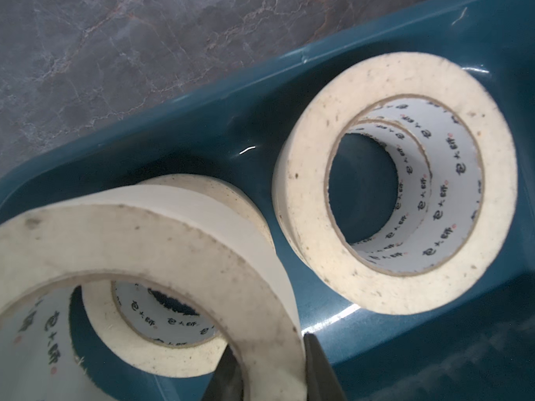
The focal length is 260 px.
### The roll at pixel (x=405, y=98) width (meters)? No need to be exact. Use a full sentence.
The roll at pixel (x=405, y=98) is roughly 0.12 m across.

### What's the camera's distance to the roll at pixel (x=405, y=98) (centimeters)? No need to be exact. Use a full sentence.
Looking through the camera, the roll at pixel (x=405, y=98) is about 12 cm away.

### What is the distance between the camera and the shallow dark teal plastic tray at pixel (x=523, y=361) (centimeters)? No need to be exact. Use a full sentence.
The distance between the lens and the shallow dark teal plastic tray at pixel (x=523, y=361) is 19 cm.

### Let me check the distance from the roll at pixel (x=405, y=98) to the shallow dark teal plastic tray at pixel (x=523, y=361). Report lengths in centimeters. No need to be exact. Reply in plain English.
Straight-line distance, the roll at pixel (x=405, y=98) to the shallow dark teal plastic tray at pixel (x=523, y=361): 21 cm.

